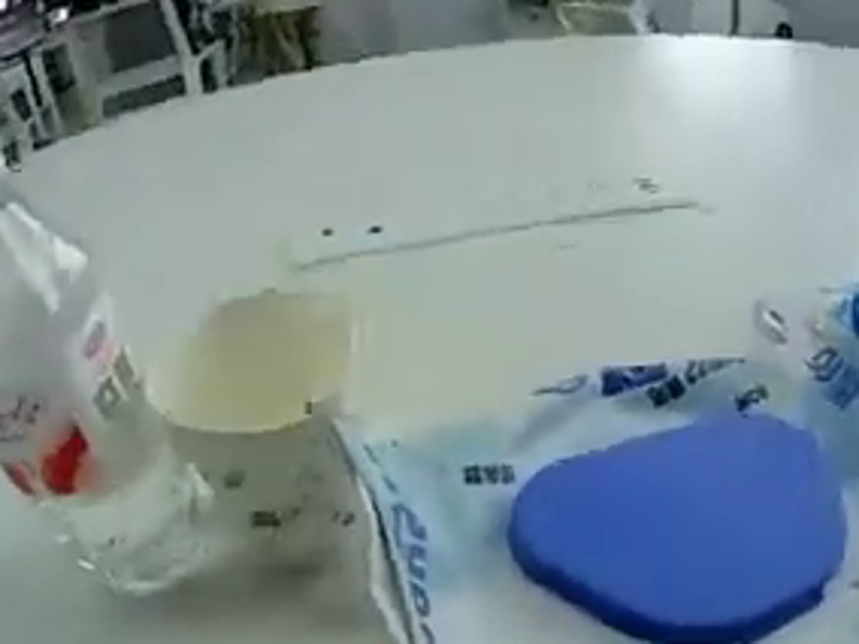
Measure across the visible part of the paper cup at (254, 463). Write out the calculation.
Physical span: about 9.0 cm
Endpoints: (249, 298), (257, 555)
Apparent span = sqrt((257 - 249)^2 + (555 - 298)^2) = 257 px
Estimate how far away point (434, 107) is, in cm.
61.1
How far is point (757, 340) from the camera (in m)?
0.292
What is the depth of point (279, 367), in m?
0.191
